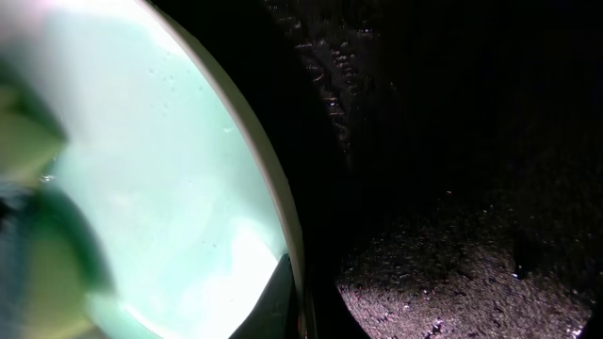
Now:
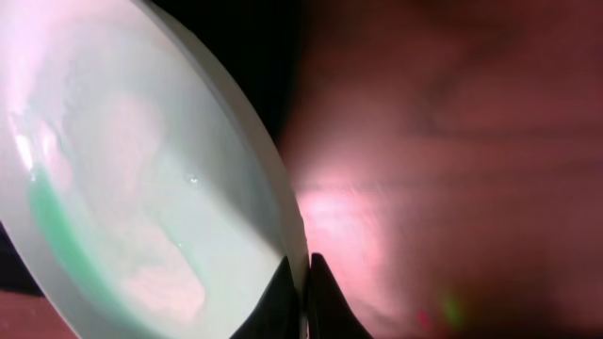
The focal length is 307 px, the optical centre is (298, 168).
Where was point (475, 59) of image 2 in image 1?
out of view
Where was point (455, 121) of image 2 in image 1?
out of view
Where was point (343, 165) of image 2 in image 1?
out of view
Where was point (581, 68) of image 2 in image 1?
out of view
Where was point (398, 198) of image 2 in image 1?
out of view
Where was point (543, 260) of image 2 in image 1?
out of view
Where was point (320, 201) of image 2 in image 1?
out of view
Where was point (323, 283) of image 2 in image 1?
on the gripper
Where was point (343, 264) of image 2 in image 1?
out of view
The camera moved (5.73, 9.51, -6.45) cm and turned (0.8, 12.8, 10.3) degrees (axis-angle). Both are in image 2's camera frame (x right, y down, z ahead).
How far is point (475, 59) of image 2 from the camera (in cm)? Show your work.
Match in image 1: out of view, so can't triangulate
Depth by eye ≈ 14.3 cm
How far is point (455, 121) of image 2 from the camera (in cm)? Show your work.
Match in image 1: out of view, so can't triangulate
Depth by eye ≈ 15.4 cm
